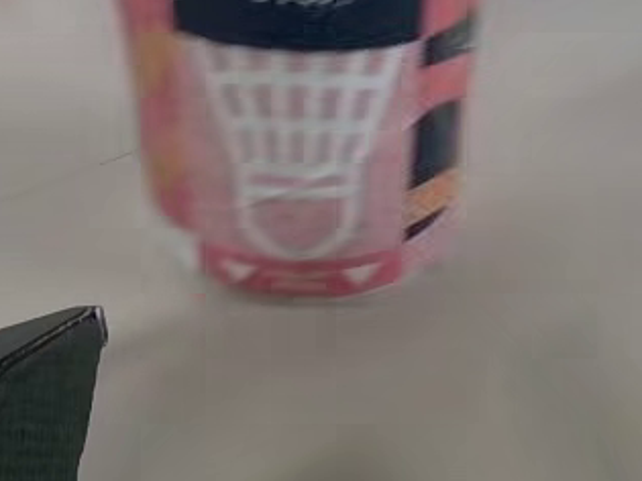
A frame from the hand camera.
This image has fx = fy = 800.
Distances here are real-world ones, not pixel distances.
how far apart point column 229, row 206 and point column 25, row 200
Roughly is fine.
2 inches

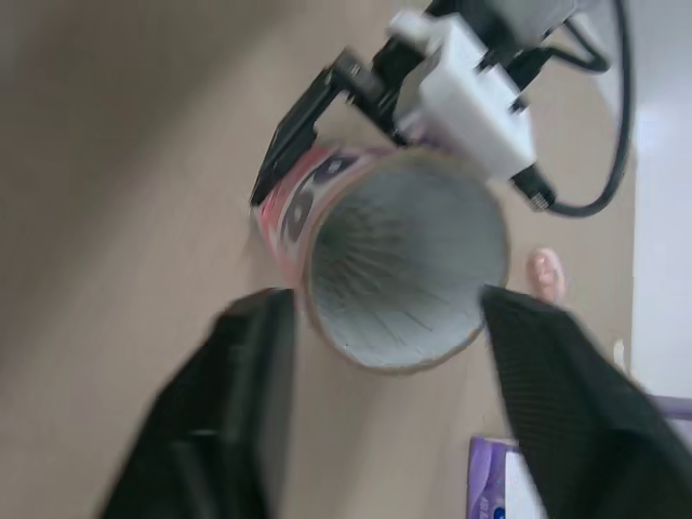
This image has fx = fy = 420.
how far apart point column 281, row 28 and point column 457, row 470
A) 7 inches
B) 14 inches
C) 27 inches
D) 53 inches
B

